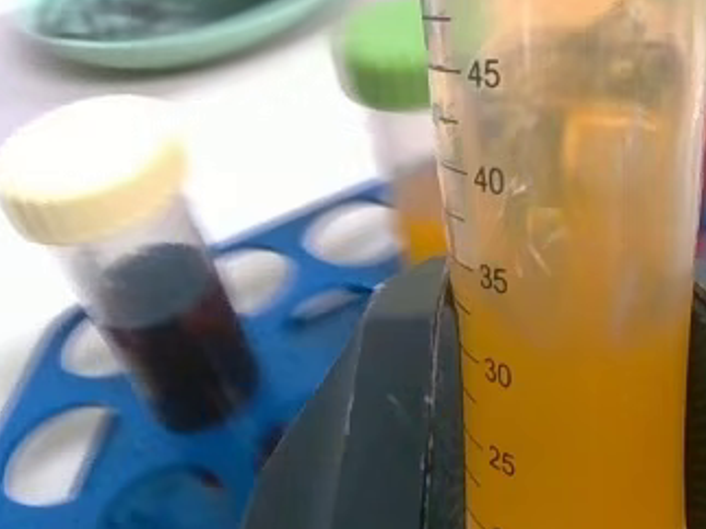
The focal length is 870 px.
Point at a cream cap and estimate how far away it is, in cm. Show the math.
Location: (95, 165)
Opposite edges: (1, 201), (180, 137)
Apparent span = √((180 - 1)² + (201 - 137)²) = 190 px
Actual span ≈ 3.4 cm
Depth = focal length · actual span / apparent span = 870 · 3.4 / 190 = 15.6 cm
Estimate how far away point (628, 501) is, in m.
0.084
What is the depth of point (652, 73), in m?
0.073
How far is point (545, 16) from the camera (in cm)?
7.1
